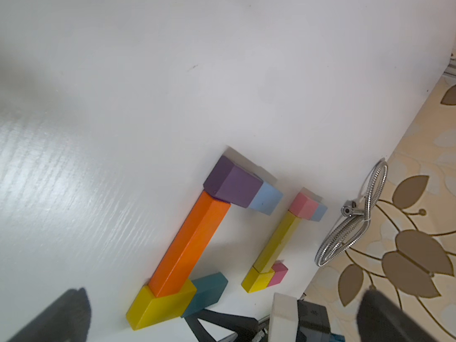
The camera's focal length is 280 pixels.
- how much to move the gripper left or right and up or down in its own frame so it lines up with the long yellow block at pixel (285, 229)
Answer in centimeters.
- right 8.2 cm / down 17.9 cm
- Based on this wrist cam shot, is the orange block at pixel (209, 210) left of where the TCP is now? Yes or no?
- yes
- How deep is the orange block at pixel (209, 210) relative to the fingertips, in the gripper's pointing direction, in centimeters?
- 11.6 cm
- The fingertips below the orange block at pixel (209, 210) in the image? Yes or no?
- yes
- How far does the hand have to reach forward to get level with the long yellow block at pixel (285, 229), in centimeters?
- 22.9 cm
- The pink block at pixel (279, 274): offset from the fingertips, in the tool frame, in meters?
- right 0.090 m / down 0.292 m / forward 0.255 m
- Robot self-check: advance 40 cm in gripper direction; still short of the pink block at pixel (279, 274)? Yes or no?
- no
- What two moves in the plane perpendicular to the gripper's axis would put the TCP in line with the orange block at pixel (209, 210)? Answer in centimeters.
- left 1.2 cm / down 5.7 cm
